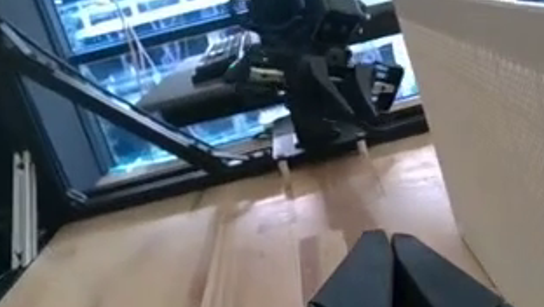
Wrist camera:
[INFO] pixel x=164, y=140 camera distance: 0.781 meters
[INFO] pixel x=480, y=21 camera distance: 0.234 meters
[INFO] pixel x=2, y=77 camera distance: 0.738 meters
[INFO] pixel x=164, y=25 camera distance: 3.673 meters
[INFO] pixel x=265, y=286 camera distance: 0.491 meters
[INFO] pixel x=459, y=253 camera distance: 0.448 meters
